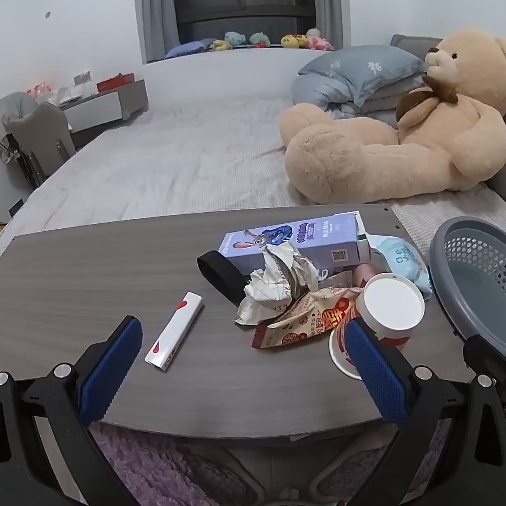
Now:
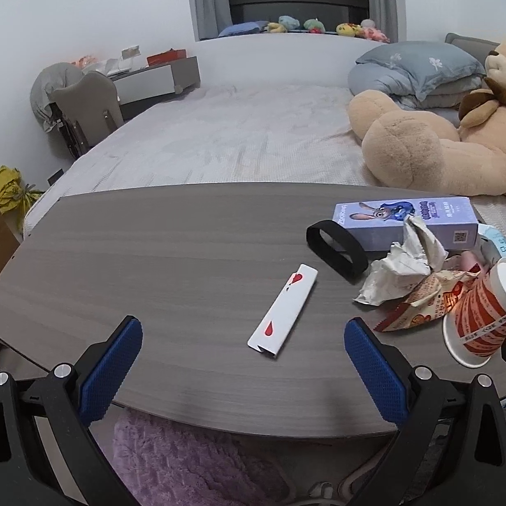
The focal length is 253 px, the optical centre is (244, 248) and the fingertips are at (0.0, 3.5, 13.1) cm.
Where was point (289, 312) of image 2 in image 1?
[174, 333]
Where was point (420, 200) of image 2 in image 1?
[301, 222]
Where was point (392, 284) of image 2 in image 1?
[263, 306]
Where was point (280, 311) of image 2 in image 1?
[168, 333]
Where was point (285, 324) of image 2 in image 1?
[169, 344]
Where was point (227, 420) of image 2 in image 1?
[130, 419]
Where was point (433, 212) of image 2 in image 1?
[310, 234]
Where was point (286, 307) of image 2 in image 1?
[172, 329]
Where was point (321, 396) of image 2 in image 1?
[199, 403]
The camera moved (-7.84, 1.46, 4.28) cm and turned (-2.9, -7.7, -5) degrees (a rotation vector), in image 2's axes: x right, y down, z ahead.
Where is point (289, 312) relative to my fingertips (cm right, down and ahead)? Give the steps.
Match in image 1: (174, 333)
Lens distortion: too large to triangulate
Depth by eye ≈ 19.2 cm
Right of the camera ≈ 3.6 cm
Down from the camera ≈ 5.0 cm
Offset = (right, down, depth) − fingertips = (3.6, 5.0, 19.2) − (0.0, 3.5, 13.1) = (3.6, 1.5, 6.1) cm
Is that point where the fingertips would close? no
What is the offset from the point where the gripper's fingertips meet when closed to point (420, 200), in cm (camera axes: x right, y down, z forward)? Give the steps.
Match in image 1: (301, 222)
Lens distortion: too large to triangulate
Depth by eye ≈ 20.2 cm
Right of the camera ≈ 17.4 cm
Down from the camera ≈ -4.7 cm
Offset = (right, down, depth) − fingertips = (17.4, -4.7, 20.2) − (0.0, 3.5, 13.1) = (17.4, -8.2, 7.1) cm
Is that point where the fingertips would close? no
